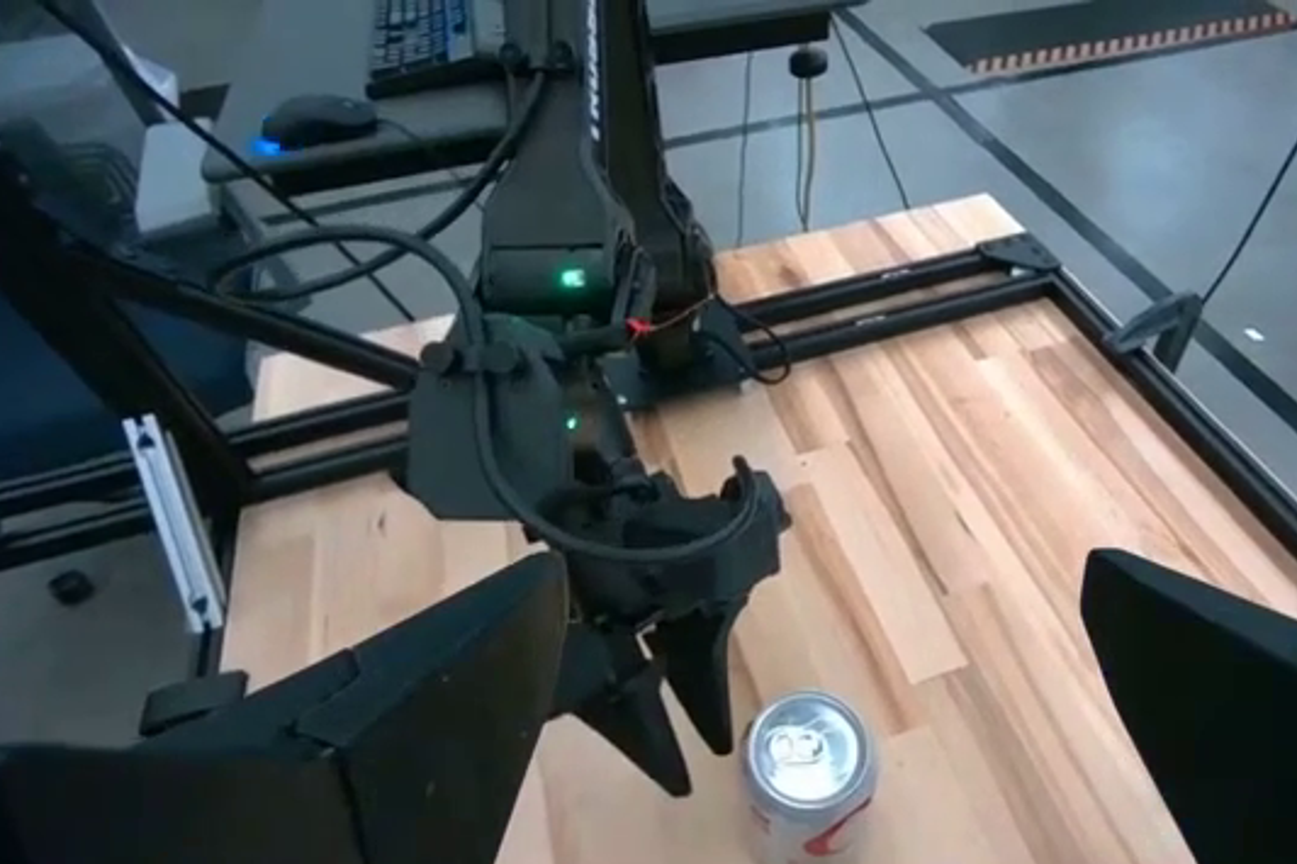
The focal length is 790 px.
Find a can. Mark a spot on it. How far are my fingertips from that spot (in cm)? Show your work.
Where the fingertips would meet: at (835, 578), depth ≈ 10.9 cm
Can: at (811, 767), depth ≈ 34.4 cm
Forward = object depth - fingertip depth = 34.4 - 10.9 = 23.5 cm
Right of the fingertips ≈ 1.2 cm
Down from the fingertips ≈ 12.3 cm
Straight-line distance = sqrt(forward^2 + right^2 + down^2) = sqrt(23.5^2 + 1.2^2 + 12.3^2) = 26.6 cm
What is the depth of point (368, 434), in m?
0.658
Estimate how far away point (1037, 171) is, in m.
2.614
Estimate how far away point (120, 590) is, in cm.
156.0
